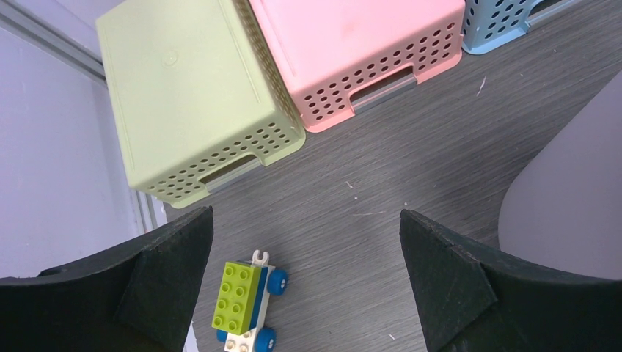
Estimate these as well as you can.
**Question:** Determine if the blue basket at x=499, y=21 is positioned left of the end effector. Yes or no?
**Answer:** no

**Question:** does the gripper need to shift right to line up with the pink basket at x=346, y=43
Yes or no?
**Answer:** yes

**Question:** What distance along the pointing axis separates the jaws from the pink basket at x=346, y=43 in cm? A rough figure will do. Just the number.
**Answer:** 23

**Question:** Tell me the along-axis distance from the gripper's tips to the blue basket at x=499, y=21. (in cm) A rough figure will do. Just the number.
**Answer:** 26

